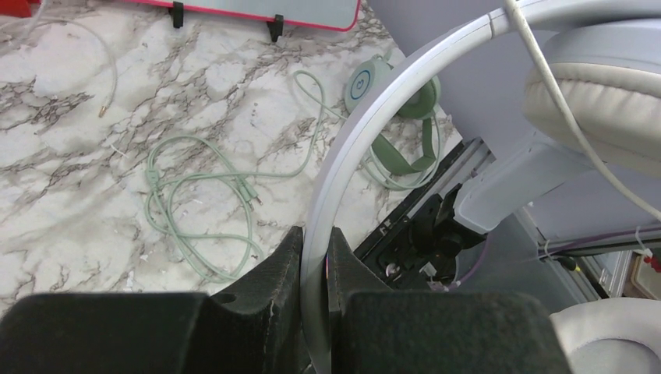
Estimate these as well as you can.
- Checking: how far is the spot at pixel (455, 139) from my camera right now?
(A) 34.8 centimetres
(B) 153.4 centimetres
(C) 73.1 centimetres
(D) 322.0 centimetres
- (C)
- Tell me the distance between the spot at pixel (72, 241) and the spot at pixel (455, 139).
(A) 140.9 centimetres
(B) 68.2 centimetres
- (B)
- What's the camera depth reading for the spot at pixel (613, 339)?
(A) 15.1 centimetres
(B) 3.7 centimetres
(C) 7.5 centimetres
(D) 30.4 centimetres
- (A)
- How far into the scene is the spot at pixel (44, 199), counting from the camera?
(A) 54.2 centimetres
(B) 36.4 centimetres
- (B)
- nearer the camera? the spot at pixel (72, 241) or the spot at pixel (466, 167)
(A) the spot at pixel (466, 167)
(B) the spot at pixel (72, 241)
- (B)
- Is the spot at pixel (196, 197) nearer than 20 centimetres to the camera or not?
(A) Yes
(B) No
- (B)
- If I drew a straight line from the spot at pixel (260, 62) to the spot at pixel (613, 339), how long would it be?
(A) 53.9 centimetres
(B) 93.2 centimetres
- (A)
- Please estimate how far the spot at pixel (466, 167) lies from the spot at pixel (196, 197).
(A) 33.7 centimetres
(B) 88.6 centimetres
(C) 54.6 centimetres
(D) 20.8 centimetres
- (C)
